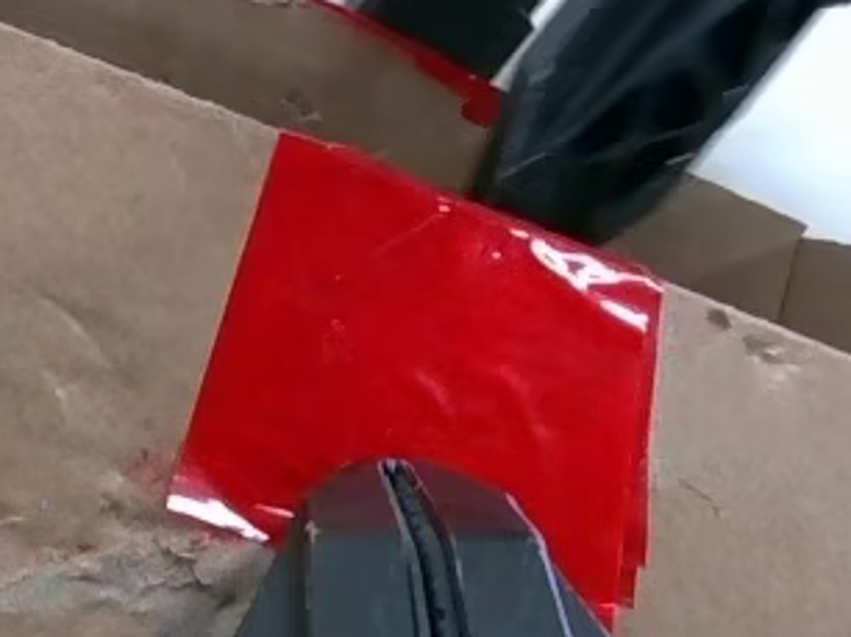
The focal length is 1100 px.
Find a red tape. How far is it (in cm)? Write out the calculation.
Location: (412, 324)
Edge pixels: (224, 319), (646, 451)
Span in pixels = sqrt((646 - 224)^2 + (451 - 319)^2) = 442 px
Actual span ≈ 4.8 cm
Distance from the camera = focal length * actual span / span in pixels = 1100 * 4.8 / 442 = 11.9 cm
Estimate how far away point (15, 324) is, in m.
0.107
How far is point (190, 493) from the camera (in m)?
0.106
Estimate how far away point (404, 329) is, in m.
0.118
